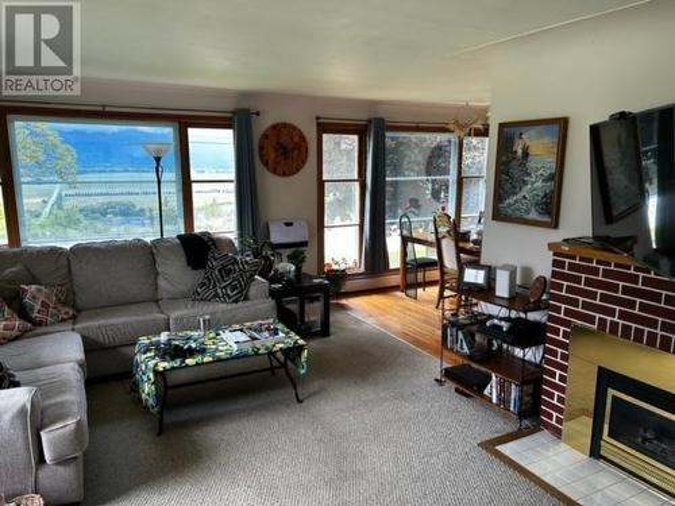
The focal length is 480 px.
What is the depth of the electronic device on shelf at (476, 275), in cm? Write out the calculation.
Edge pixels: (461, 276), (491, 276)
Real size ≈ 20.9 cm
Size in pixels = 491 - 461 = 30 px
Depth = focal length * real size / size in pixels = 480 * 20.9 / 30 = 334.4 cm
